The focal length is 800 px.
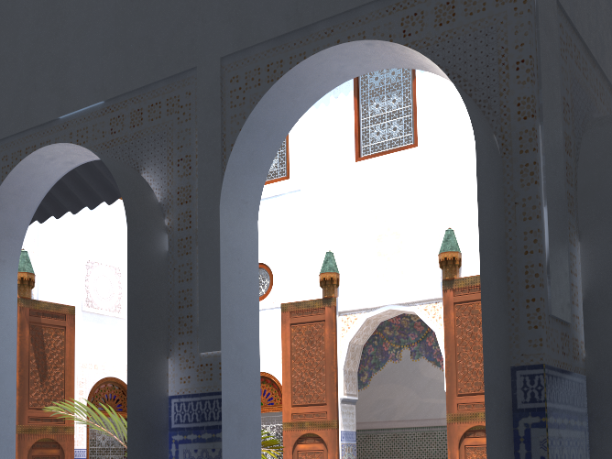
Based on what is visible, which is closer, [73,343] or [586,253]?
[586,253]

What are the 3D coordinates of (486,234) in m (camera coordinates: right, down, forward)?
(0.36, 0.01, 1.60)

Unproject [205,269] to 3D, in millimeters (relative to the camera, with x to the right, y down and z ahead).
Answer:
(-263, 107, 2143)

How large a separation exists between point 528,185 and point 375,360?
5832mm

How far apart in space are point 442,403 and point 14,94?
716 centimetres

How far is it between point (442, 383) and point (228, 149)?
291 inches

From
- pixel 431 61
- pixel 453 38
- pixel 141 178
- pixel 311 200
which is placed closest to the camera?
pixel 431 61

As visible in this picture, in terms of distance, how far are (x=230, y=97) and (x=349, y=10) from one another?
0.39m

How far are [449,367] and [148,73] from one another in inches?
186

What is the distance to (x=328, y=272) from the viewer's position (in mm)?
7417

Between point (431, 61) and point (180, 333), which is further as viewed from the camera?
point (180, 333)

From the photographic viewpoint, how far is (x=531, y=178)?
1.69 m

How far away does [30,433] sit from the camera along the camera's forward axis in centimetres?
697

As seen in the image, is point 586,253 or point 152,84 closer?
point 586,253

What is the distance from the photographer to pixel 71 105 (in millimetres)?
2599

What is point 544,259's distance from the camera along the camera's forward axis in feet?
5.46

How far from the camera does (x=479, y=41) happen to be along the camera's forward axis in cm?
184

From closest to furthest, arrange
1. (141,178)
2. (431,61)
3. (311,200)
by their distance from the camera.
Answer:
(431,61) → (141,178) → (311,200)

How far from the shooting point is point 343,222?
7594 millimetres

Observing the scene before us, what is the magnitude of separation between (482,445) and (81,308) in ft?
13.3

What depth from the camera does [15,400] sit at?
2.49 m

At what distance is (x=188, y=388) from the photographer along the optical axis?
210cm

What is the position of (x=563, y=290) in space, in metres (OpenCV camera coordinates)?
(0.56, 0.13, 1.73)
